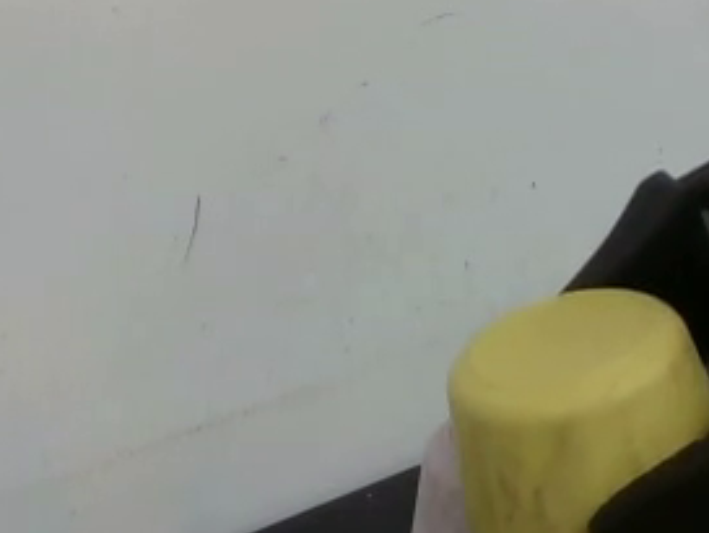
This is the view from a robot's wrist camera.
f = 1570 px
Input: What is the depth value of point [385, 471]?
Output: 29.1 in, roughly.
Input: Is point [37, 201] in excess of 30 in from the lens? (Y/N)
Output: N.
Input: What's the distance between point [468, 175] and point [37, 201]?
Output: Looks like 8.3 in.
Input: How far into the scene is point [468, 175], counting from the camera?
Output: Its depth is about 27.9 in.
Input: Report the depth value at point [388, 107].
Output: Somewhere near 26.3 in.
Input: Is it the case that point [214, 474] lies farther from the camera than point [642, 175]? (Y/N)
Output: N.
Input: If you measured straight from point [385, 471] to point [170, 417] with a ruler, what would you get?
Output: Roughly 5.2 in in a straight line.
